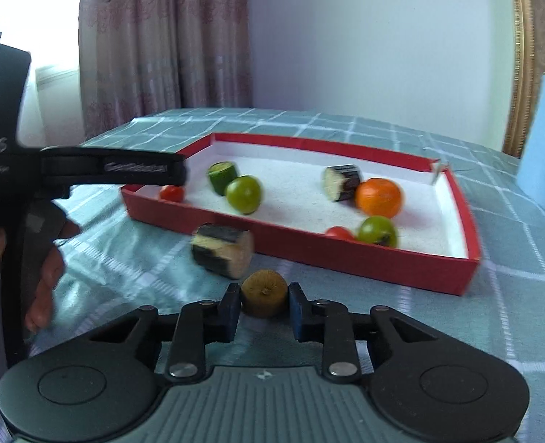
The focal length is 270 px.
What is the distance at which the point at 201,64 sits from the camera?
3.326ft

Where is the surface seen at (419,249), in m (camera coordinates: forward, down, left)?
(0.211, 0.023, -0.127)

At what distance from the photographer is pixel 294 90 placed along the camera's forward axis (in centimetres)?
121.3

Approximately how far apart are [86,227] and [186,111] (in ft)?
1.86

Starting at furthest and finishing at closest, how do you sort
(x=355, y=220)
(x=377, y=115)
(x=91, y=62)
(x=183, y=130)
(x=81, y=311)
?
(x=377, y=115) → (x=91, y=62) → (x=183, y=130) → (x=355, y=220) → (x=81, y=311)

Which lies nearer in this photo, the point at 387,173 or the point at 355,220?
the point at 355,220

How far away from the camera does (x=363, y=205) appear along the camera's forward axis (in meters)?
0.24

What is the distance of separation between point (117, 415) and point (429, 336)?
0.270 ft

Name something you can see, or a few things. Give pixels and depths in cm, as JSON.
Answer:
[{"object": "box", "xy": [376, 252], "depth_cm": 16.8}, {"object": "brown kiwi", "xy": [264, 297], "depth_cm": 13.3}]

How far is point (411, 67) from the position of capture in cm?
85.1

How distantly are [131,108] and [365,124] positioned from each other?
855 millimetres

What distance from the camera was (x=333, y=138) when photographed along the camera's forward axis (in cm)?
45.6

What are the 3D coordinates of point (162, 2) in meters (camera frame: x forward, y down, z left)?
(0.729, -0.848, 0.416)

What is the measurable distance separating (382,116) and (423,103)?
0.651 feet

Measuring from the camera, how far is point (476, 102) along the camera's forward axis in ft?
2.46

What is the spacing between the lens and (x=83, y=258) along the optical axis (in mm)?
201

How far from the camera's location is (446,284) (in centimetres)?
16.3

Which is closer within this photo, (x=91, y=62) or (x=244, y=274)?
(x=244, y=274)
